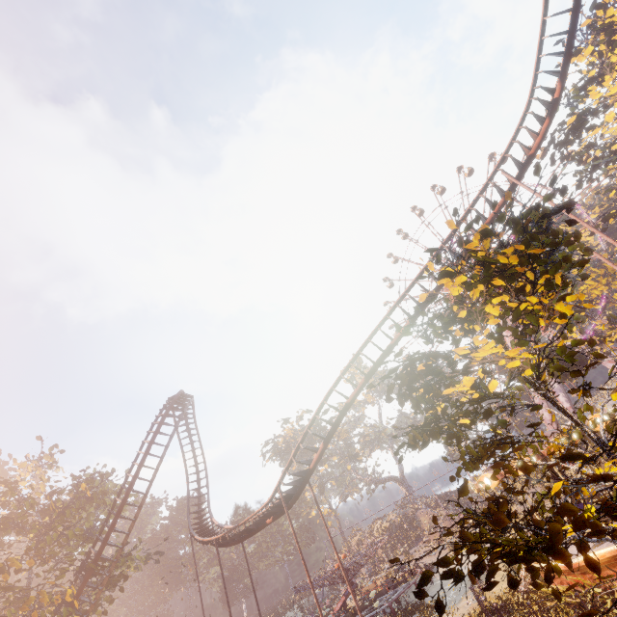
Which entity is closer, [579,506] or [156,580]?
[579,506]

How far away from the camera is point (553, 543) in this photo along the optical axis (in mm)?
3178

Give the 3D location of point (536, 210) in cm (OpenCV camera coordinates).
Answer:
(354, -152, 479)

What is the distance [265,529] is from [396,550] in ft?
142

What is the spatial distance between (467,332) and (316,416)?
50.6 ft

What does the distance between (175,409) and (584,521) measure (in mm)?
30631

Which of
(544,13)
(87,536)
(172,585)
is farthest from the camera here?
(172,585)

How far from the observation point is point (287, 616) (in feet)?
136

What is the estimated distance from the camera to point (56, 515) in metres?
24.6

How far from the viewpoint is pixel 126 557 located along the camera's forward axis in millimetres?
25672

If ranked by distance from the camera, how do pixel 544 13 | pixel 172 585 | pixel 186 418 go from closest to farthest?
pixel 544 13 < pixel 186 418 < pixel 172 585

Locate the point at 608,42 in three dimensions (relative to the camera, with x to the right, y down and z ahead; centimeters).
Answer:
(2694, -2382, 2767)

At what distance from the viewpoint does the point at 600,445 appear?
443cm

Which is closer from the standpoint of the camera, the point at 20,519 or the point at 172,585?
the point at 20,519

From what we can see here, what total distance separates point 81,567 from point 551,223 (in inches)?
1305

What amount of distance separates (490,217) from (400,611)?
27260mm

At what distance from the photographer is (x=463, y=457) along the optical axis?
5.28 metres

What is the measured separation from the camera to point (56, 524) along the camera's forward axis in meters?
23.0

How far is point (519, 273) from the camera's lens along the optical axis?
14.5ft

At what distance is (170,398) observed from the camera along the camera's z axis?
31.7m

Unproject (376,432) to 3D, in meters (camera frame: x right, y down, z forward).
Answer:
(13.44, 24.50, 61.00)

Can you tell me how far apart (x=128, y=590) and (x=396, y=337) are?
324 ft

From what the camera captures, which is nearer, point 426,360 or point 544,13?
point 426,360
